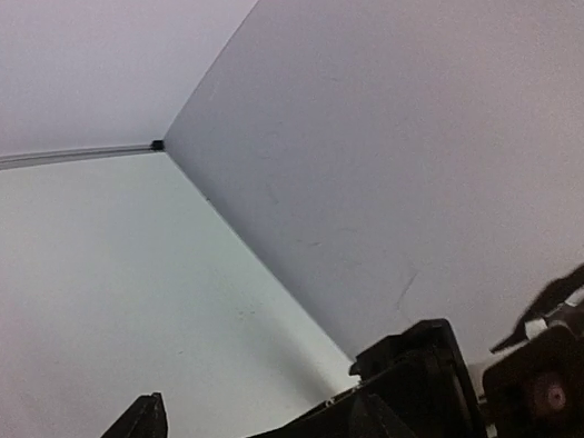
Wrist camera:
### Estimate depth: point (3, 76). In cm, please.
About 41.3 centimeters

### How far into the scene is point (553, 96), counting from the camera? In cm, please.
About 53.5 centimeters

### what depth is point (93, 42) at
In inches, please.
About 20.0 inches

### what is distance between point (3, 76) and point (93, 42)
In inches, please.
About 6.2 inches

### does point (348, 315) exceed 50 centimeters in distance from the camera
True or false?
True

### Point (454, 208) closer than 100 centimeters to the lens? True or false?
True

